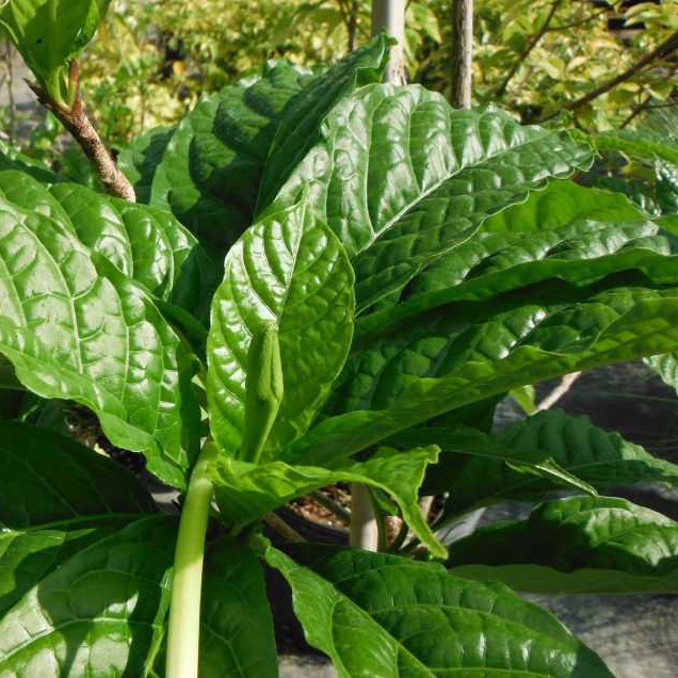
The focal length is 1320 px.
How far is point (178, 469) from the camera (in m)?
0.751
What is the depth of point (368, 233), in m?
0.824
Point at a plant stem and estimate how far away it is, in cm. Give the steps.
Position in the image: (87, 138)
Edge pixels: (31, 83), (128, 200)
Size in pixels = √((128 - 31)² + (200 - 83)²) = 152 px
True size ≈ 9.2 cm
Depth = focal length × true size / size in pixels = 1320 × 9.2 / 152 = 79.9 cm
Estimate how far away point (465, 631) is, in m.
0.690
